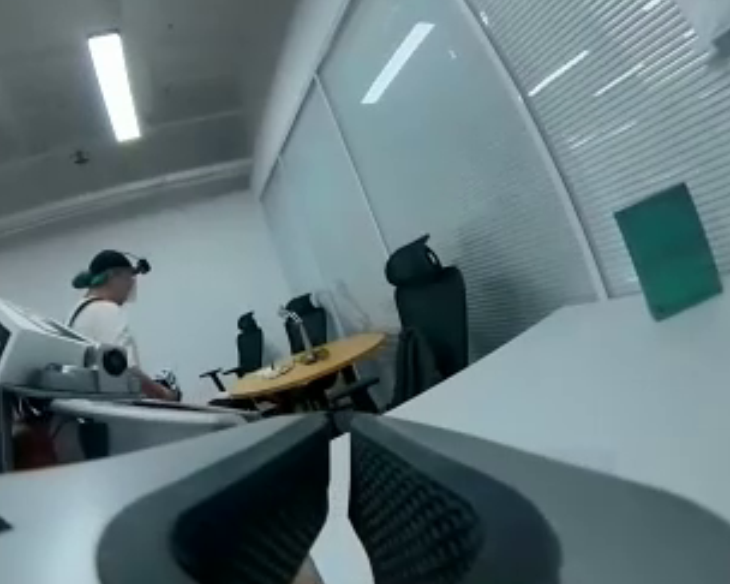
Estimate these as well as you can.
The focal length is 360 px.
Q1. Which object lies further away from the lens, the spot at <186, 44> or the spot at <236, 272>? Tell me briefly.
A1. My answer is the spot at <236, 272>.

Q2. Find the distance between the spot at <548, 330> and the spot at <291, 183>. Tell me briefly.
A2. Just about 2.59 m.

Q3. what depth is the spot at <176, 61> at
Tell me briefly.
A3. Somewhere near 2.74 m.

